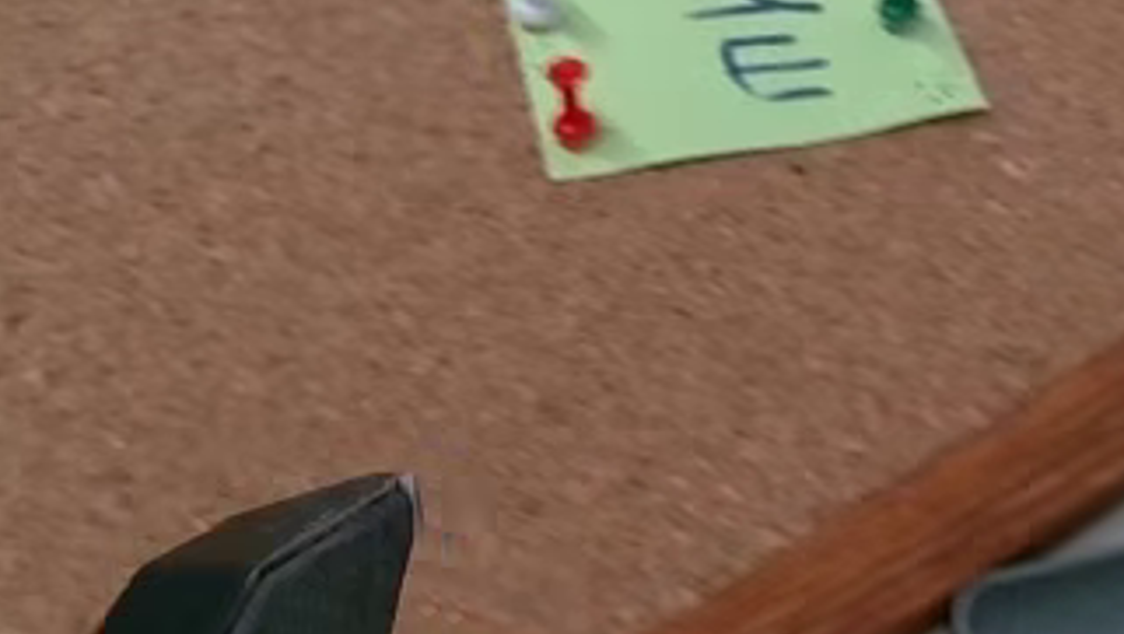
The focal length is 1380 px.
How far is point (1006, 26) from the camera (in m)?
0.26
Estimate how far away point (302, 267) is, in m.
0.21
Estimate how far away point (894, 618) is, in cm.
18.9
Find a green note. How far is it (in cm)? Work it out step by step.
Location: (744, 47)
Edge pixels: (522, 78), (945, 14)
Size in pixels = √((945 − 522)² + (78 − 14)²) = 428 px
Actual size ≈ 7.8 cm
Depth = focal length × actual size ÷ size in pixels = 1380 × 7.8 ÷ 428 = 25.1 cm
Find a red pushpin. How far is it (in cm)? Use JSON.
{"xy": [579, 127], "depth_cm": 22.6}
